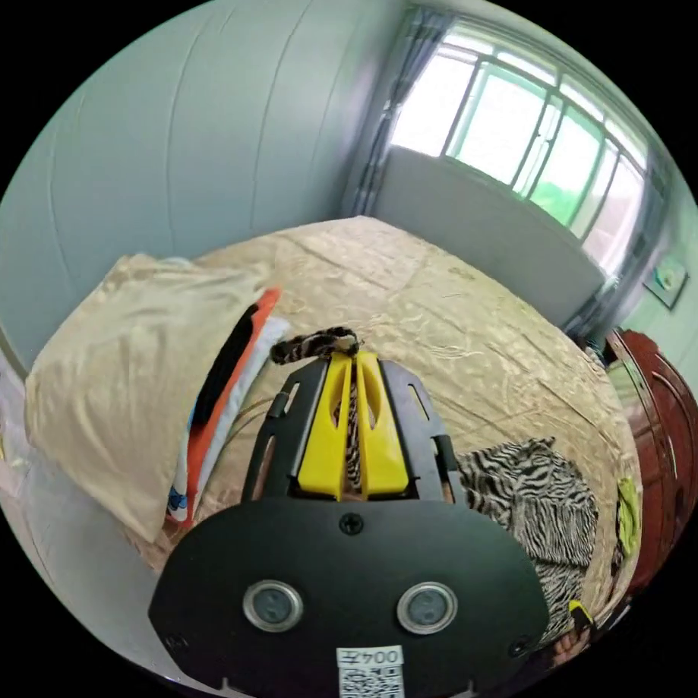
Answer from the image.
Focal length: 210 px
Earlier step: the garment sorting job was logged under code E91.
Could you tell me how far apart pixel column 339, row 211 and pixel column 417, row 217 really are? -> 973 millimetres.
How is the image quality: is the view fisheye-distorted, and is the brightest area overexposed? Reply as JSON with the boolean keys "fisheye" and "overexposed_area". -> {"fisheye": true, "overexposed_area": true}
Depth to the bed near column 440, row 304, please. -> 743 millimetres.
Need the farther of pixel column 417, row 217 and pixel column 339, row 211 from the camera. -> Pixel column 339, row 211.
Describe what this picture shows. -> A fisheye view of a bedroom shows a black and yellow gripper holding a piece of animal-print fabric over a bed with a beige cover, with a pile of folded cloth on the left and a zebra-striped garment on the right.
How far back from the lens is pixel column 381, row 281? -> 716 millimetres.
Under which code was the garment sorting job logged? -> The garment sorting job was logged under code E91.
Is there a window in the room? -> Yes, there is a window in the room.
